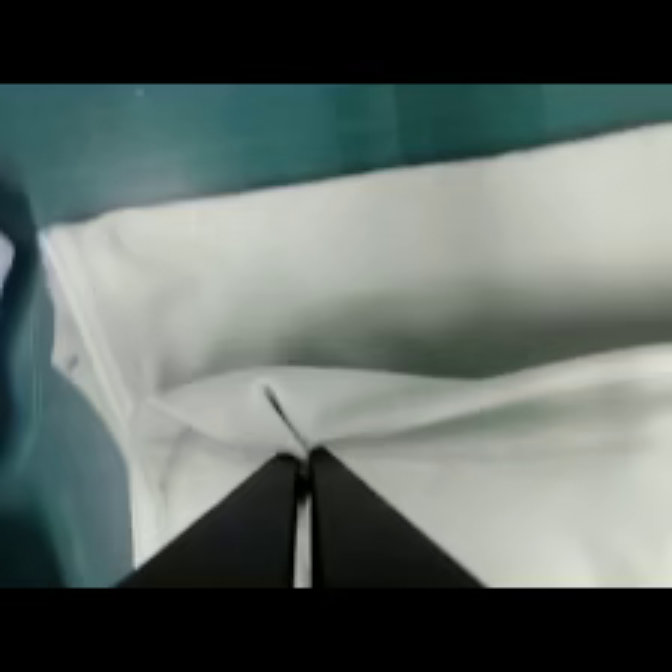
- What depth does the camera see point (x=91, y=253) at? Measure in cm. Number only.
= 26
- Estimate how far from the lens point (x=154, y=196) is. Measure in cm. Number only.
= 26
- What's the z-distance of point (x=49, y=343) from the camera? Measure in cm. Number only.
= 26
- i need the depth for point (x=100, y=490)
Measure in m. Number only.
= 0.27
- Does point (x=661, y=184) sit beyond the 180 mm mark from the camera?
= Yes.
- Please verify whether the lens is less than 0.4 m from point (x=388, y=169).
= Yes.
